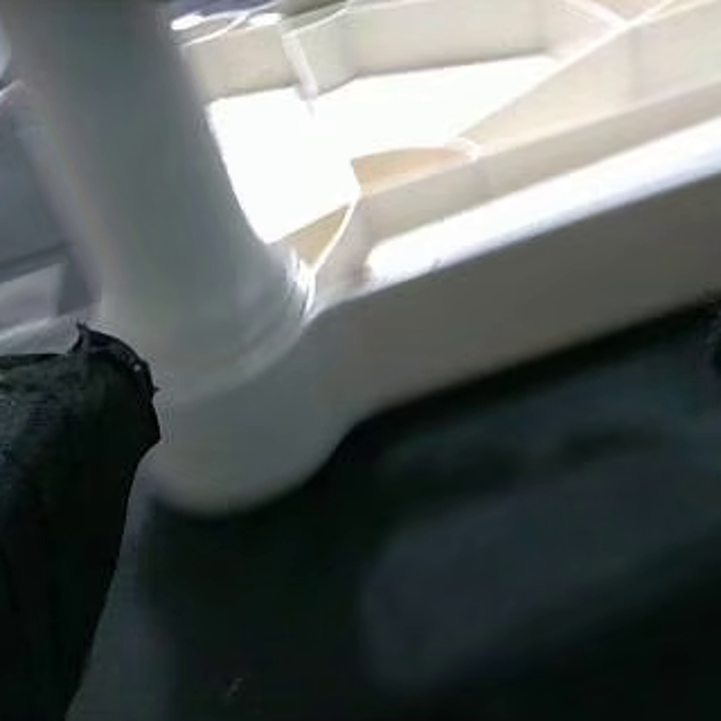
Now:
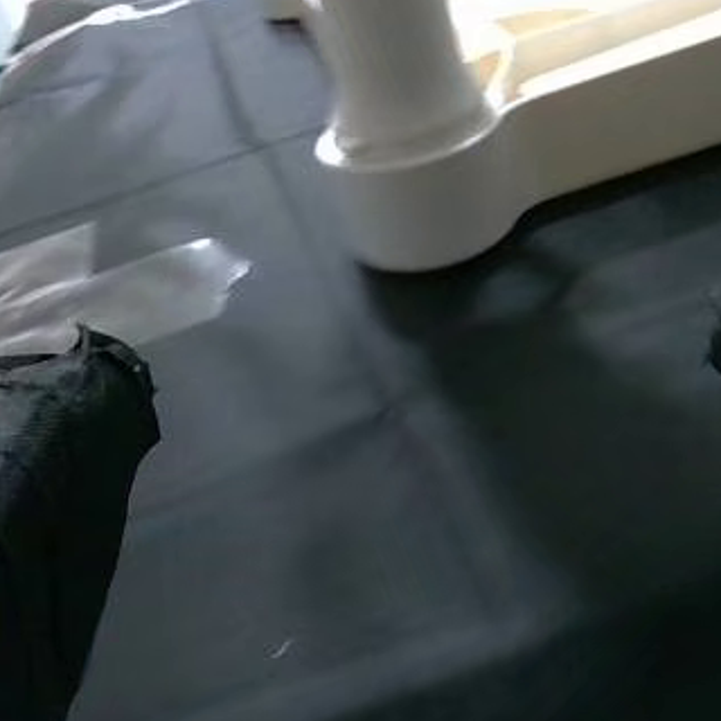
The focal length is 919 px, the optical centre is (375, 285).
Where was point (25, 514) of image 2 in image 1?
on the gripper
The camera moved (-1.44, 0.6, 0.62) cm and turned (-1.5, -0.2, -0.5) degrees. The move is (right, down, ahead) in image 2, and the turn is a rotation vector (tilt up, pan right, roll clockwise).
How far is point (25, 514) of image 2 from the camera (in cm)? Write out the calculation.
Match in image 1: it moves with the camera, so can't triangulate
Estimated depth ≈ 7.2 cm
